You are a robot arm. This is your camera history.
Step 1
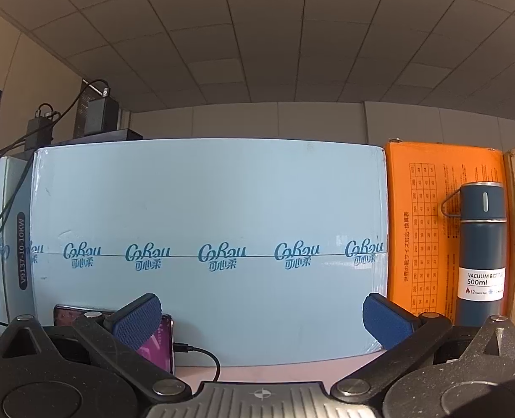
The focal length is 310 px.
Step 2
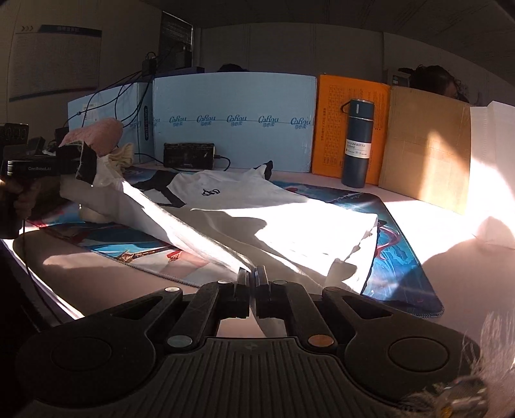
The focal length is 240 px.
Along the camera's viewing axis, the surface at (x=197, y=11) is 2.77 m out.
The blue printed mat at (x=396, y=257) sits 0.28 m from the camera.
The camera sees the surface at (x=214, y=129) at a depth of 0.64 m.
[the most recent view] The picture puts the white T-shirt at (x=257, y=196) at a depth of 0.44 m.
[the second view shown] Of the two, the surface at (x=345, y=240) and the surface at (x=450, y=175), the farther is the surface at (x=450, y=175).
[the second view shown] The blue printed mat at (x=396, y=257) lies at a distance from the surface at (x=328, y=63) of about 4.13 m.
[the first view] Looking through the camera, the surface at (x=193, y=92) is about 3.76 m away.
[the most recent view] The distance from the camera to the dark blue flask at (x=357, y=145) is 0.52 m.
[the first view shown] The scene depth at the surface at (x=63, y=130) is 2.82 m.
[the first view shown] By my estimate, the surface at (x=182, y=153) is 0.36 m from the camera.
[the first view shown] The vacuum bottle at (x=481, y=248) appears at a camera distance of 0.30 m.
